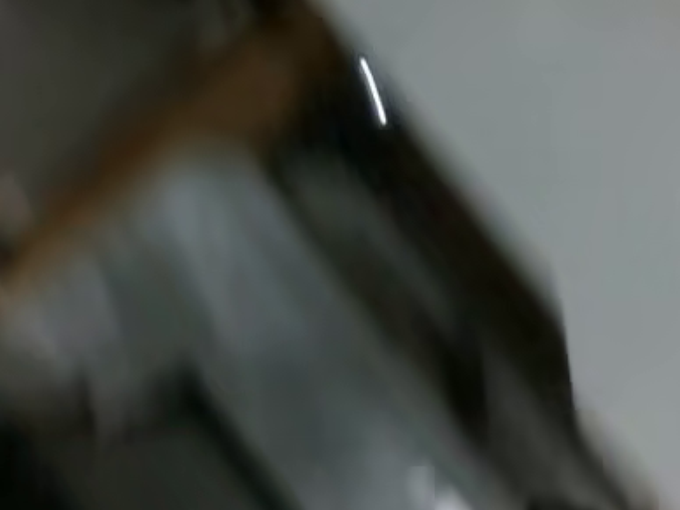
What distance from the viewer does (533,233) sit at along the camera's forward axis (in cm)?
38.5

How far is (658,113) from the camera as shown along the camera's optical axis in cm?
36.4

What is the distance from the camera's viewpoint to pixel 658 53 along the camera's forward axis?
36.3 cm

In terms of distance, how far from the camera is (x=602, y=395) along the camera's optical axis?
379 millimetres

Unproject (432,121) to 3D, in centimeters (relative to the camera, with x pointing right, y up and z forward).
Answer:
(3.4, 5.0, 39.9)

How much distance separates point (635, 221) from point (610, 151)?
2.6cm

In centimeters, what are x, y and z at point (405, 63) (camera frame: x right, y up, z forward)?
(2.5, 7.2, 40.3)

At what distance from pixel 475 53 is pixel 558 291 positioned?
0.303ft

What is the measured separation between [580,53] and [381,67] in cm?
7.6

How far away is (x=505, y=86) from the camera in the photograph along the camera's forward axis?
387mm

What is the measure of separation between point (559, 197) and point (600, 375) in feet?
0.22

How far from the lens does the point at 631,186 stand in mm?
369

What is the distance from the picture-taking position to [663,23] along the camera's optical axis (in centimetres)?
36.2

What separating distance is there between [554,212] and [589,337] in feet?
0.15

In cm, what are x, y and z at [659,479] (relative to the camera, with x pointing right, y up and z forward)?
(11.3, -7.9, 37.3)

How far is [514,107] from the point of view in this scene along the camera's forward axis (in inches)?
15.19

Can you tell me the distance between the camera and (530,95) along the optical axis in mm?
383

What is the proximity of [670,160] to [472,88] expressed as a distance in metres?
0.08
